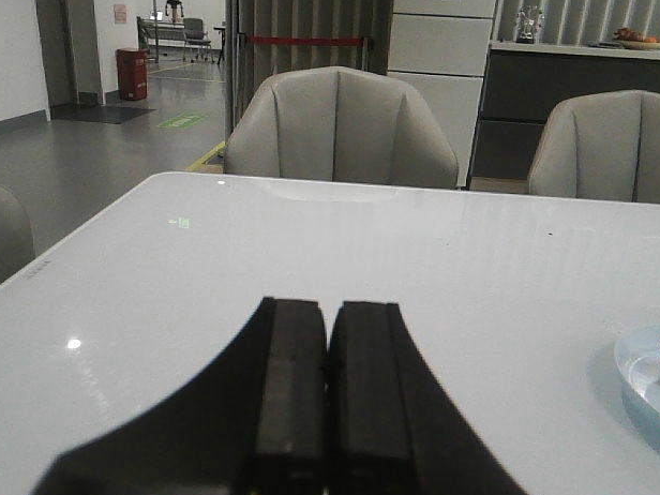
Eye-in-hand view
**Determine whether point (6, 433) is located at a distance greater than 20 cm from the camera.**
Yep.

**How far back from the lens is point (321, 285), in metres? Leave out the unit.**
0.562

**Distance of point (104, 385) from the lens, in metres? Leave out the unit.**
0.400

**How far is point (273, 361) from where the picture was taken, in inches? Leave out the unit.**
3.6

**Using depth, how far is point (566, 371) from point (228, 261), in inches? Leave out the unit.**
14.2

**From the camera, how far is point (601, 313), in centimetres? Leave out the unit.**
54.0

